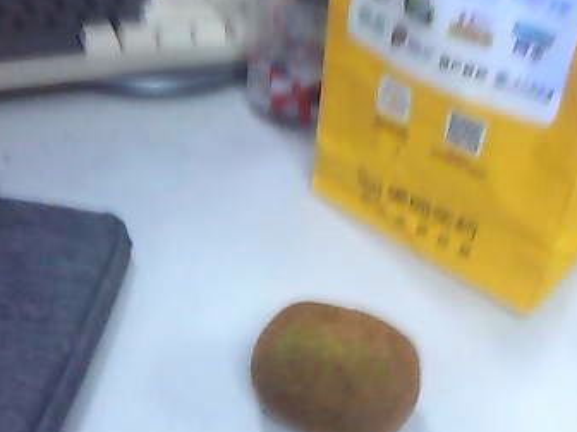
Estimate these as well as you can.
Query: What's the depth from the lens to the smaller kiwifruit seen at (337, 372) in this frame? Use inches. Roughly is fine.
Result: 12 in or so.
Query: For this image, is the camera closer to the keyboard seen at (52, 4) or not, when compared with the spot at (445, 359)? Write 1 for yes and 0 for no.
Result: 0
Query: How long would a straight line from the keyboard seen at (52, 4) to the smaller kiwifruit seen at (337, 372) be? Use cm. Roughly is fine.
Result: Around 35 cm.
